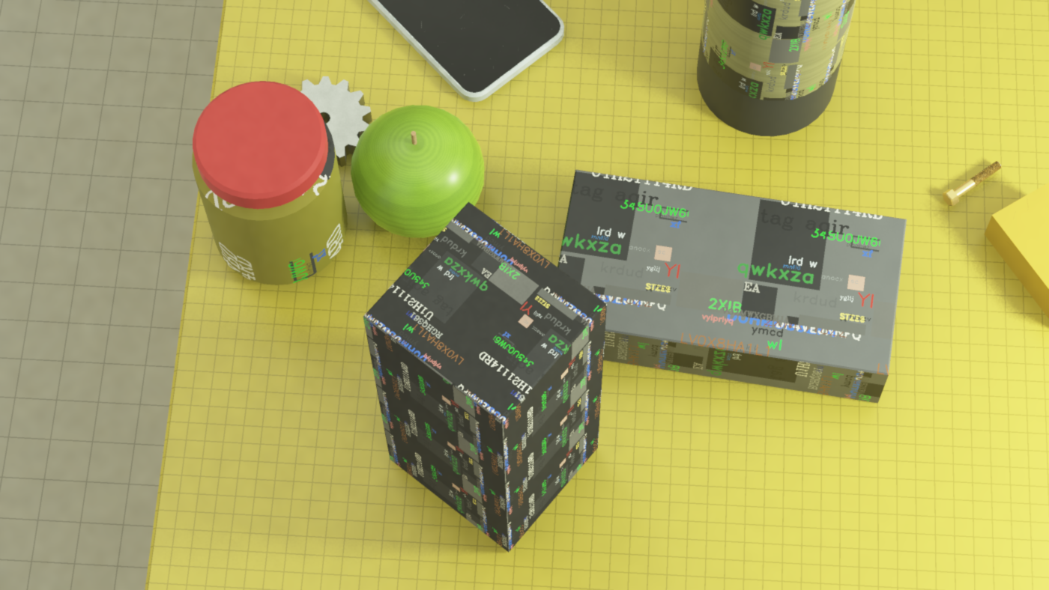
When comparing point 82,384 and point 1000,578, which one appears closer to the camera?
point 1000,578

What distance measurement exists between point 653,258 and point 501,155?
0.391 feet

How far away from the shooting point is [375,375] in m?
1.030

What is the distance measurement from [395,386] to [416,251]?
0.176m

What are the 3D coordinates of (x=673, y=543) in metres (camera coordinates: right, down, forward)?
(0.074, 0.124, 1.119)

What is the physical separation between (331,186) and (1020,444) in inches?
14.66

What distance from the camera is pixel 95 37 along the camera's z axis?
2011mm

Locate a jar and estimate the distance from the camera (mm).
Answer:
(270, 183), 1086 mm

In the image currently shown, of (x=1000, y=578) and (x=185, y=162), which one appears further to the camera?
(x=185, y=162)

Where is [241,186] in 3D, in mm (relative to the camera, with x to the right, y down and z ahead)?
(-137, -53, 1086)

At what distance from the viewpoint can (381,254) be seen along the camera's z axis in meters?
1.185

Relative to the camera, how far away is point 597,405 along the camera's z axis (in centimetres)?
107.9

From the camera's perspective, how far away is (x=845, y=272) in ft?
3.721

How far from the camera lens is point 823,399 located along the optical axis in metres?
1.149

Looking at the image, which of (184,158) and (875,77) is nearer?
(875,77)

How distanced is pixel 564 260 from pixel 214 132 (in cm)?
18.8

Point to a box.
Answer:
(737,284)

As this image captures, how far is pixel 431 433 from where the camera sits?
104.3 centimetres

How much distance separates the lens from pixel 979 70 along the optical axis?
4.025ft
